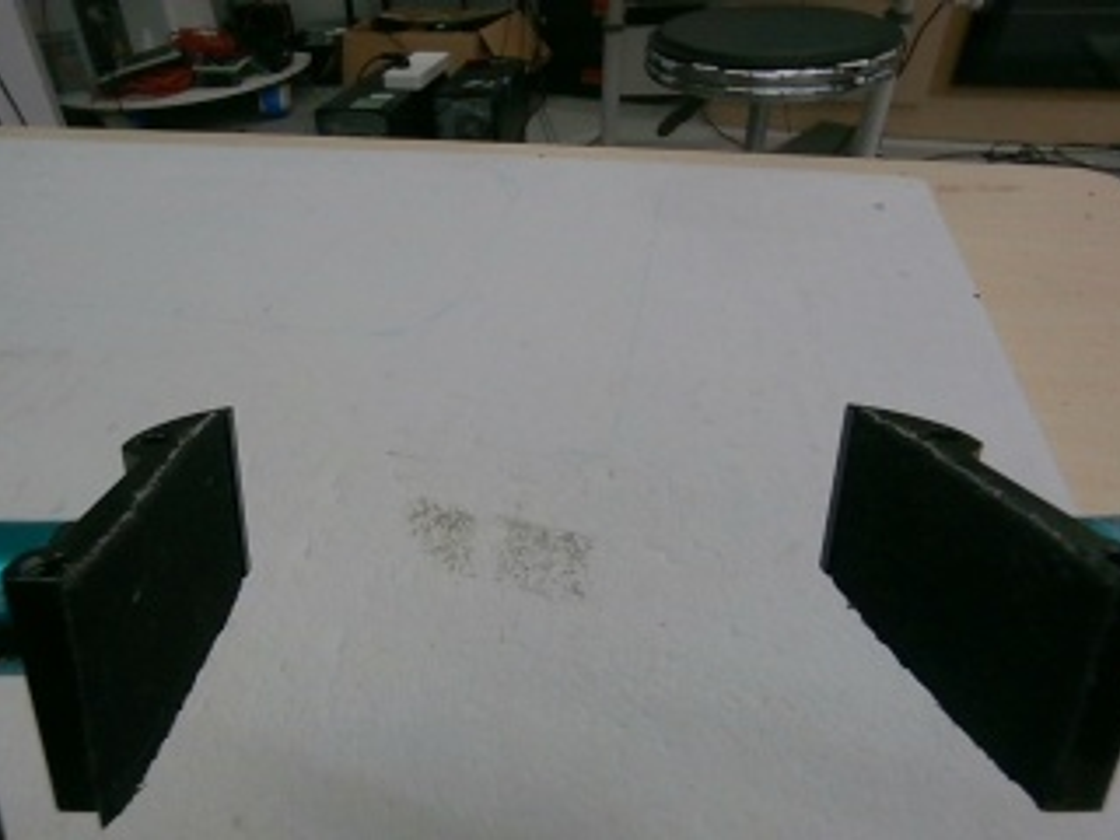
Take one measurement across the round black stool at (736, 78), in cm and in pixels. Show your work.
True span ≈ 27.6 cm
Opposite edges: (652, 78), (890, 78)
Span in the image = 890 - 652 = 238 px
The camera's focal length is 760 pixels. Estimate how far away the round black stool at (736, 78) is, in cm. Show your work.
Distance from the camera = focal length · true span / span in the image = 760 · 27.6 / 238 = 88.1 cm
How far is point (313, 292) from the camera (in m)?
0.316
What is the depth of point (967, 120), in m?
2.039
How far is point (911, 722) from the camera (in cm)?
15.4
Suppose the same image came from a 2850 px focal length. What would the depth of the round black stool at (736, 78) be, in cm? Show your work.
Distance from the camera = focal length · true span / span in the image = 2850 · 27.6 / 238 = 330.5 cm
